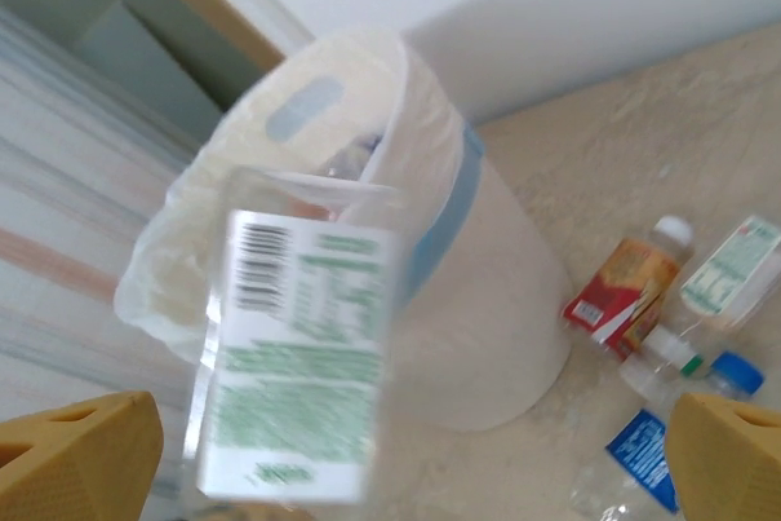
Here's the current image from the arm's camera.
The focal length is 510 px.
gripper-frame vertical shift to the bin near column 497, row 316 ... Down by 148 mm
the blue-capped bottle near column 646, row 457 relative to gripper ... Right by 156 mm, down by 213 mm and forward by 168 mm
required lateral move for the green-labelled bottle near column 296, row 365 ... Left
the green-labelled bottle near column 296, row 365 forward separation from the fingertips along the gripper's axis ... 57 mm
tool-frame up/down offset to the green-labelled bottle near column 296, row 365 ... Down by 38 mm
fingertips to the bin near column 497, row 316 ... 286 mm
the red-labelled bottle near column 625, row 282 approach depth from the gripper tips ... 281 mm
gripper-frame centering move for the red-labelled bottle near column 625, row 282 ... Right by 170 mm and down by 147 mm
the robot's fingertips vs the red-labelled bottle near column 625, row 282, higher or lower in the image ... Lower
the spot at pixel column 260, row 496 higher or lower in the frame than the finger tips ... Lower
